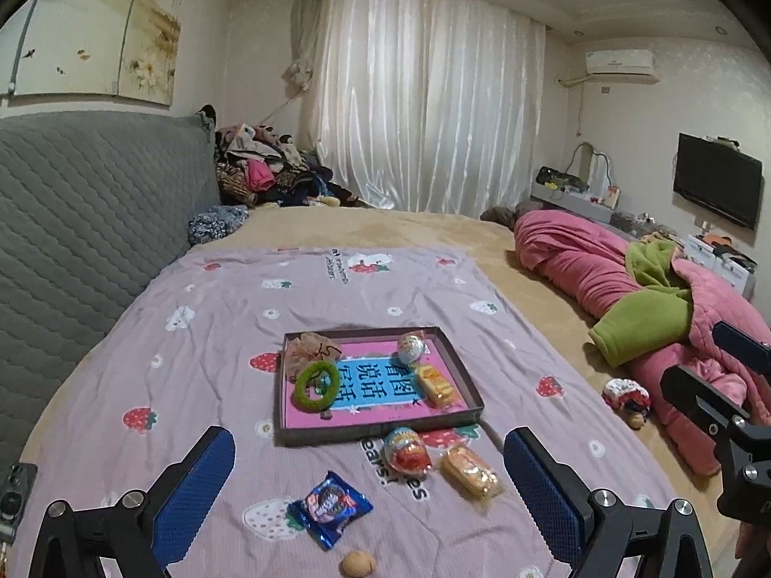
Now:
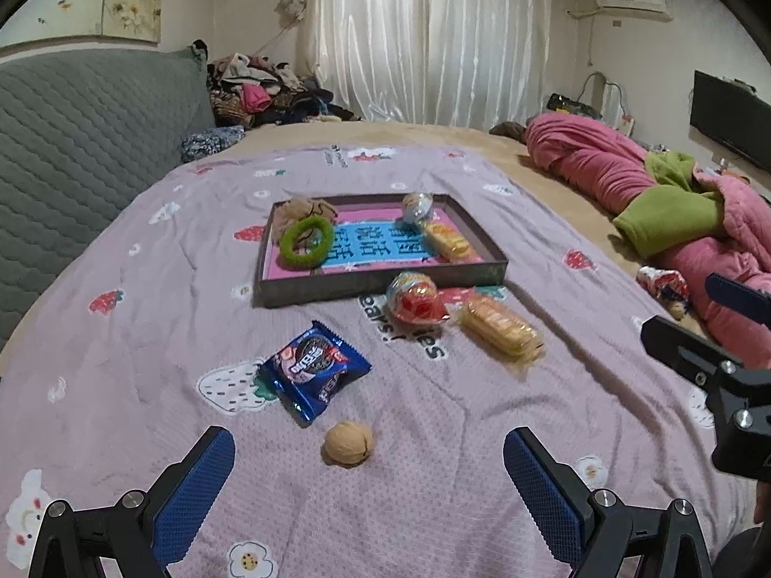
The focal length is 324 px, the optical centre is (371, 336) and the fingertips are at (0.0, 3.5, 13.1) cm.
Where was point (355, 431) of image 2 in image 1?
[363, 557]
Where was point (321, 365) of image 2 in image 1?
[338, 509]
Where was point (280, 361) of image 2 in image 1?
[307, 505]
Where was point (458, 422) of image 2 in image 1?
[434, 549]
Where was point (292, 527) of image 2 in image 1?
out of view
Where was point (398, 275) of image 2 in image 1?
[394, 430]
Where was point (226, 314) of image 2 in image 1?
[253, 452]
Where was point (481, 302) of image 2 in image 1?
[457, 454]
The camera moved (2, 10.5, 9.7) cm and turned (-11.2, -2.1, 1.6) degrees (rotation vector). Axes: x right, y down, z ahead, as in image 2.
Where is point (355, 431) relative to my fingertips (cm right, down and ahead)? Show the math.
Match in image 1: (363, 557)
Lens distortion: too large to triangulate
Depth by eye ≈ 21.5 cm
Right of the camera ≈ -1.1 cm
Down from the camera ≈ 6.5 cm
Offset = (right, down, depth) − fingertips = (-1.1, 6.5, 21.5) − (0.0, 3.5, 13.1) = (-1.1, 3.0, 8.4) cm
Between the fingers? no
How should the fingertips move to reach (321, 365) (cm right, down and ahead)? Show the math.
Match in image 1: (338, 509)
Lens distortion: too large to triangulate
Depth by eye ≈ 25.7 cm
Right of the camera = (x − centre x) × depth ÷ focal length = (321 − 371) × 25.7 ÷ 324 = -4.0 cm
Down from the camera = (y − centre y) × depth ÷ focal length = (365 − 336) × 25.7 ÷ 324 = 2.3 cm
Offset = (right, down, depth) − fingertips = (-4.0, 2.3, 25.7) − (0.0, 3.5, 13.1) = (-4.0, -1.2, 12.6) cm
Between the fingers? no
